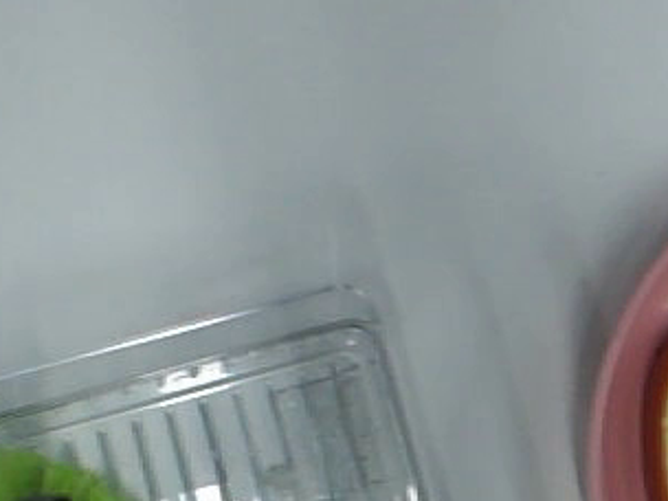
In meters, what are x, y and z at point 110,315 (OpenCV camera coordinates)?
(-0.072, 0.021, 0.361)

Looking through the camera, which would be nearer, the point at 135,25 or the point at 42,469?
the point at 42,469

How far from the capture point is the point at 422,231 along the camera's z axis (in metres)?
0.36

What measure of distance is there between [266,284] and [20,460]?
0.09 meters

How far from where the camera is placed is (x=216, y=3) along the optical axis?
14.71 inches

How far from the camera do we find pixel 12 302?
14.24 inches

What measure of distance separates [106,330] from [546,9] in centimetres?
18.3

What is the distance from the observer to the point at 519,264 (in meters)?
0.36

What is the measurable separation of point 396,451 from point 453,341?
1.61 inches

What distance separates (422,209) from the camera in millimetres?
364

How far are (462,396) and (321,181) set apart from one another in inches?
3.39

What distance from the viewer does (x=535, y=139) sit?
14.44 inches

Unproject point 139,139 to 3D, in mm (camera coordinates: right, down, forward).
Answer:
(-64, -37, 368)

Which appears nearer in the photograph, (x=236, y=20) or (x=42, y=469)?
(x=42, y=469)

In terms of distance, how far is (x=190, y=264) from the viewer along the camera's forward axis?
0.36 m

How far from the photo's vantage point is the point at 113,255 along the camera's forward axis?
0.36m

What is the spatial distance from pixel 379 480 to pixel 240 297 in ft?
0.25

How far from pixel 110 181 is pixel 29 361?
0.210ft

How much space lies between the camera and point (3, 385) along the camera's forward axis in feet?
1.18

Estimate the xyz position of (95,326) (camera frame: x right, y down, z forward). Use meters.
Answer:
(-0.077, 0.025, 0.360)
